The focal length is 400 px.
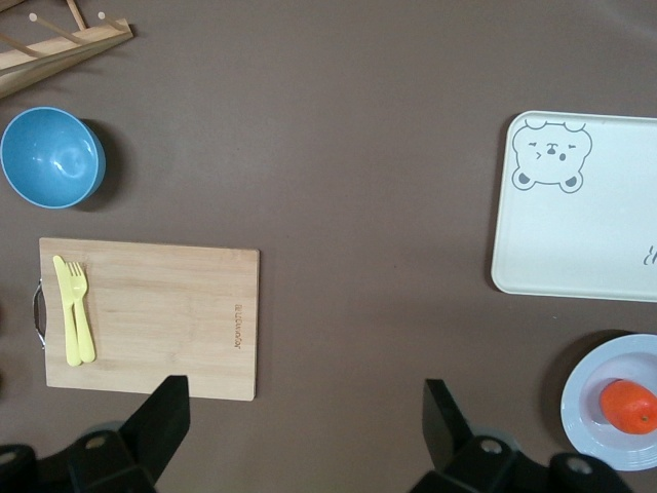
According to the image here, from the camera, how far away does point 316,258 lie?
601mm

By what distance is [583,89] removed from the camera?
564 mm

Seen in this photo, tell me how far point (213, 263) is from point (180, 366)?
17.2 cm

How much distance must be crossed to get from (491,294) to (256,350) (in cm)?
37.1

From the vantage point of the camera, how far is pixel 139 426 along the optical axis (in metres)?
0.115

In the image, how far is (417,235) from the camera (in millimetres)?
595

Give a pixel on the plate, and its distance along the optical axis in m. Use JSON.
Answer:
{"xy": [590, 394], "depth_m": 0.618}

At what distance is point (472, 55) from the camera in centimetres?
56.0

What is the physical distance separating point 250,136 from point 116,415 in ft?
1.625

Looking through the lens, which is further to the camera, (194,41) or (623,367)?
(623,367)

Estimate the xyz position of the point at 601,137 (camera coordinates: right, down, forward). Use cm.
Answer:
(39.1, -16.5, 57.2)

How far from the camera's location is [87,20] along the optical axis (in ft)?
1.837

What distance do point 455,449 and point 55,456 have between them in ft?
0.358

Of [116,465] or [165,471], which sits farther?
[165,471]

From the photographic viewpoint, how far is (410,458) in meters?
0.644

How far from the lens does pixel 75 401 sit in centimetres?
63.7

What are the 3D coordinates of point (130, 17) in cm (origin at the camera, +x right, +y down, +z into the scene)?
(-28.4, -32.9, 55.7)

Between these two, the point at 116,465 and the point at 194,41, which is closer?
the point at 116,465
